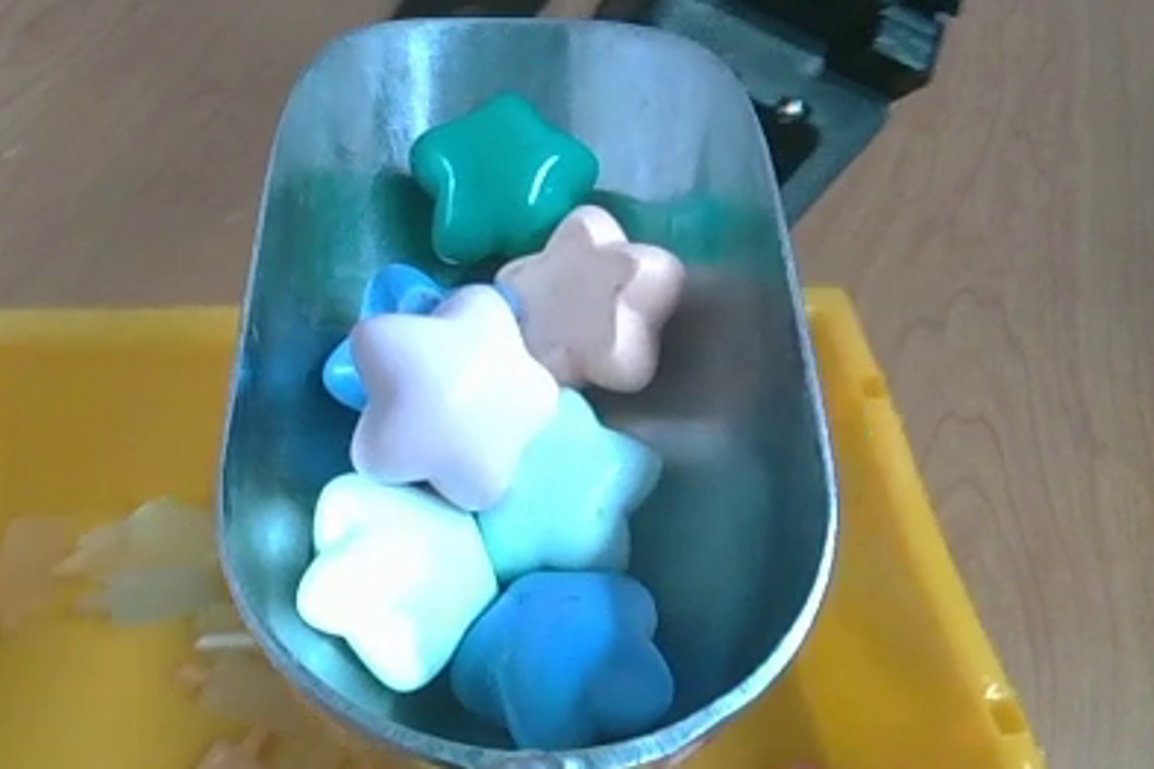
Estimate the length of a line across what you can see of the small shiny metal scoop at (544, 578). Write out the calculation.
Actual size ~ 5.3 cm
Endpoints: (230, 578), (826, 578)
Apparent size = 826 - 230 = 596 px
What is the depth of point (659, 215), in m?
0.147
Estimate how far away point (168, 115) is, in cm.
43.1
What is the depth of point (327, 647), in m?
0.112
